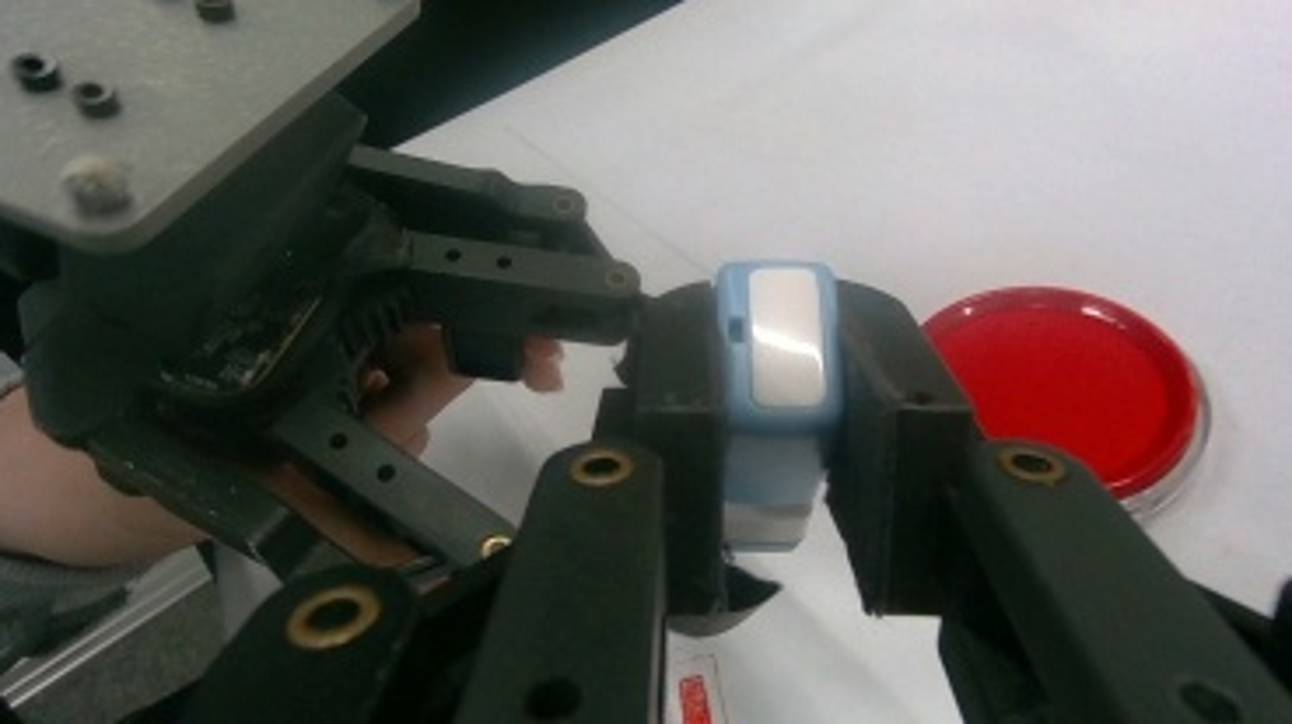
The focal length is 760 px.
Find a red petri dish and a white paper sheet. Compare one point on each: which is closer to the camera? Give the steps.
Red petri dish: at (1076, 379), depth: about 20.6 cm
White paper sheet: at (957, 120), depth: about 33.8 cm
Compare the depths: 20.6 < 33.8
Answer: red petri dish
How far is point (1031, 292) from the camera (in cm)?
22.9
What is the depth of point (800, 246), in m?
0.302
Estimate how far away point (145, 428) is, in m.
0.124
